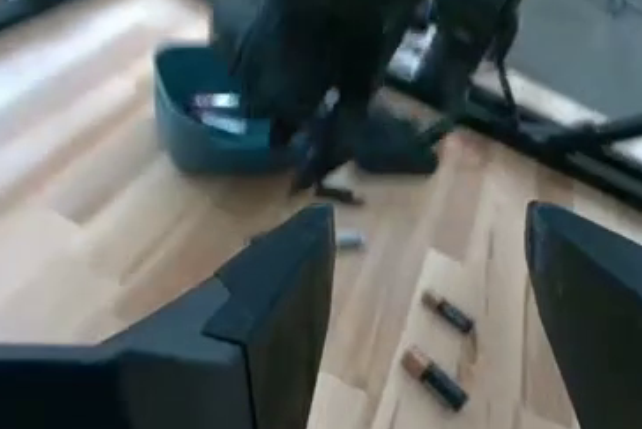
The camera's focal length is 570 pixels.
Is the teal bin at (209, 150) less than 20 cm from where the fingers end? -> No.
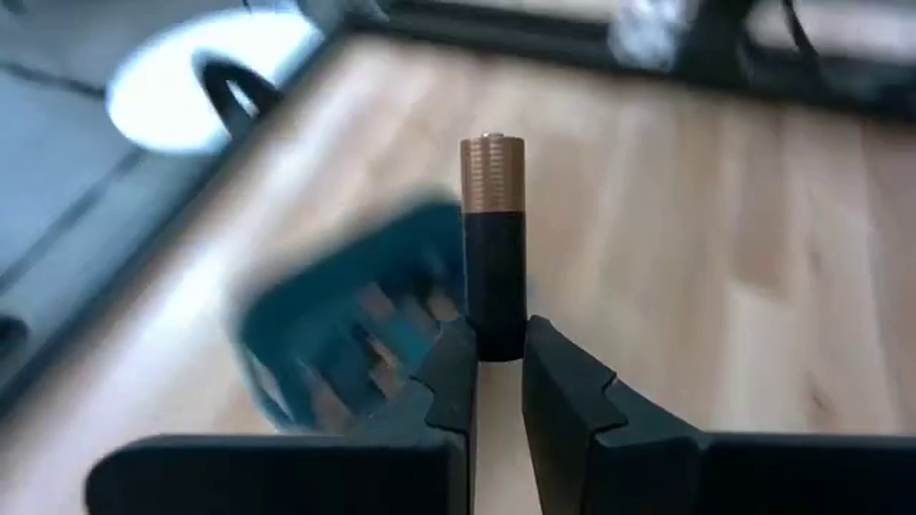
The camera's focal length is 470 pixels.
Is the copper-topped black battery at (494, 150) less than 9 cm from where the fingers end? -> Yes.
